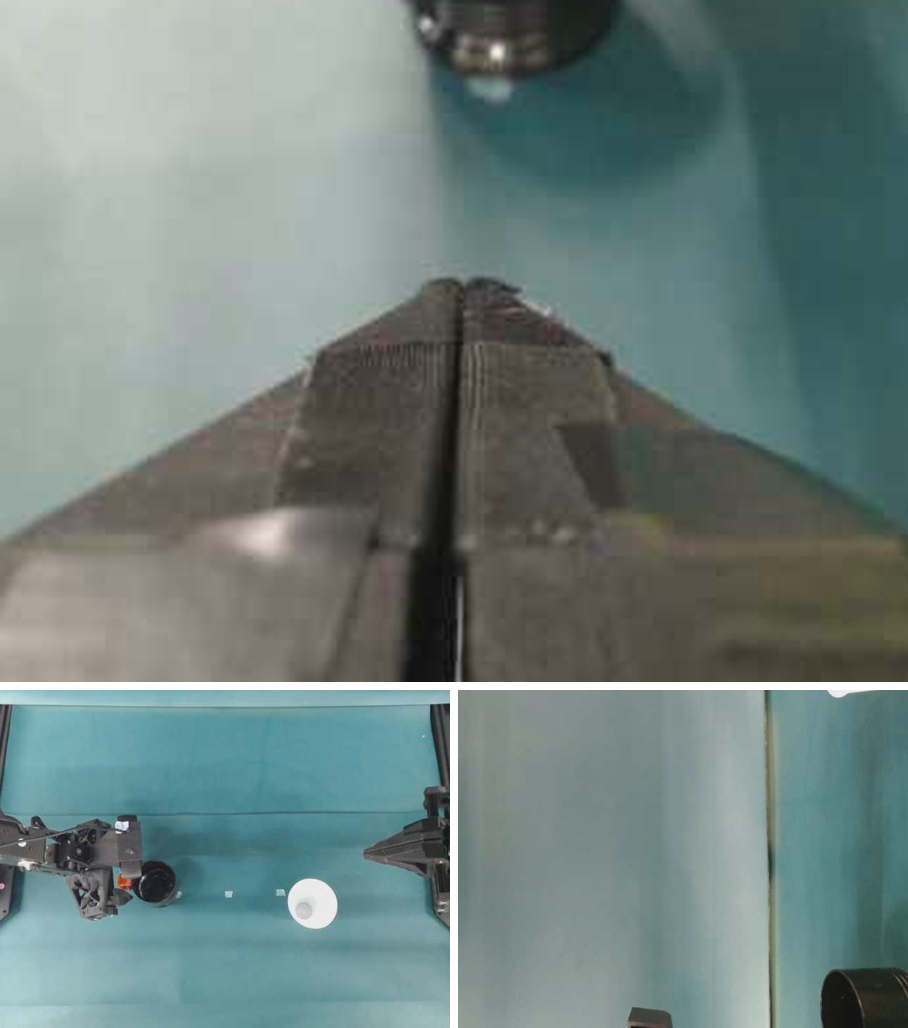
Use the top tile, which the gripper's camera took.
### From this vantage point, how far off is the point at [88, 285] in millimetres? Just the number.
463

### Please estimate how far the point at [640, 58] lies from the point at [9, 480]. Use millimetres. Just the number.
215

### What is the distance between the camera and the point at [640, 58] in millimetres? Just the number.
487

